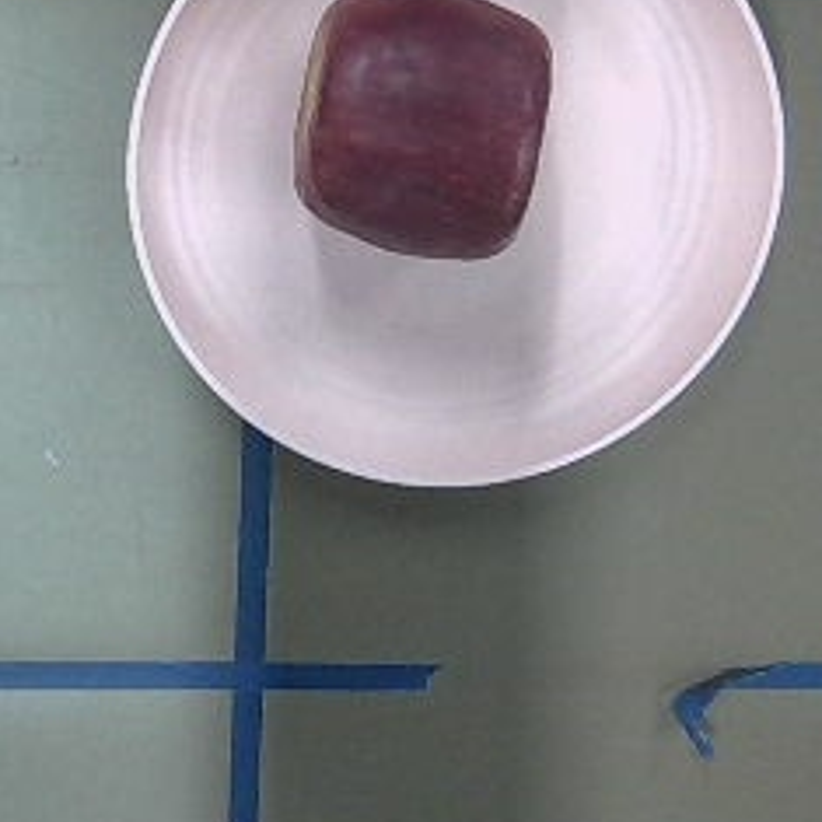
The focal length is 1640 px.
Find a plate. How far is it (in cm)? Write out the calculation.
Pixel: (407, 369)
Opposite edges: (131, 160), (781, 160)
Size in the image = 781 − 131 = 650 px
Physical size ≈ 19.3 cm
Depth = focal length × physical size / size in the image = 1640 × 19.3 / 650 = 48.7 cm
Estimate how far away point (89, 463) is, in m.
0.522
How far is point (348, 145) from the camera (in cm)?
43.0
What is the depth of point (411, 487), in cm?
52.9
